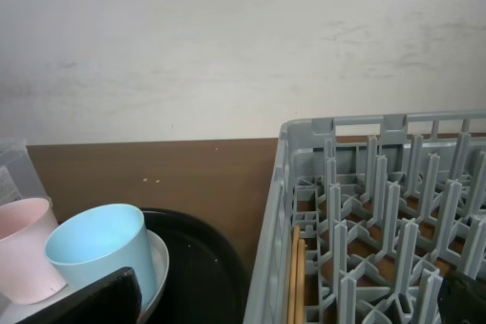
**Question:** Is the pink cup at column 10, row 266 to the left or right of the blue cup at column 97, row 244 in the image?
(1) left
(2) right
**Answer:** 1

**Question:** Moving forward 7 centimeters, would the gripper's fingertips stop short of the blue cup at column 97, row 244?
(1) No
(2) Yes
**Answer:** 2

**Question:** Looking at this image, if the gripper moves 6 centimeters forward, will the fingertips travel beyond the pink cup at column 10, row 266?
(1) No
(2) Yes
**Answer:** 1

